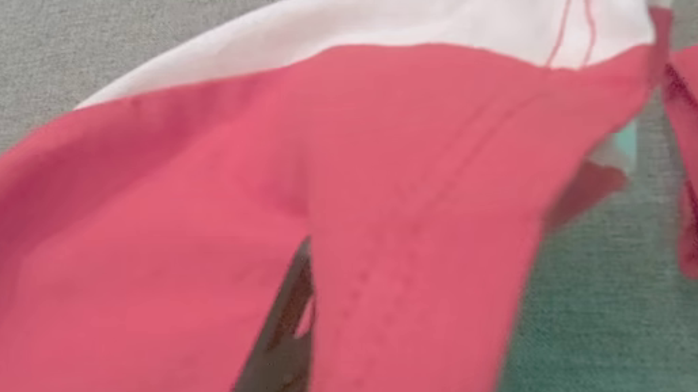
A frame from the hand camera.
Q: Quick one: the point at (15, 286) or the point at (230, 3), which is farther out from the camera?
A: The point at (230, 3)
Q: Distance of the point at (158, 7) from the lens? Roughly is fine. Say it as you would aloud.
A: Twenty-four centimetres
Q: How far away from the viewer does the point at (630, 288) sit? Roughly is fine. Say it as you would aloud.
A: Fifteen centimetres
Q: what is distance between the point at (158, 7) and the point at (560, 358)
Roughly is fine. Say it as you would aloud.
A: Eighteen centimetres
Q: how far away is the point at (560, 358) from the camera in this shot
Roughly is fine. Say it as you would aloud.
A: Fifteen centimetres
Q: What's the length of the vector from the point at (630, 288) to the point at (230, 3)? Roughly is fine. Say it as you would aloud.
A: Fifteen centimetres
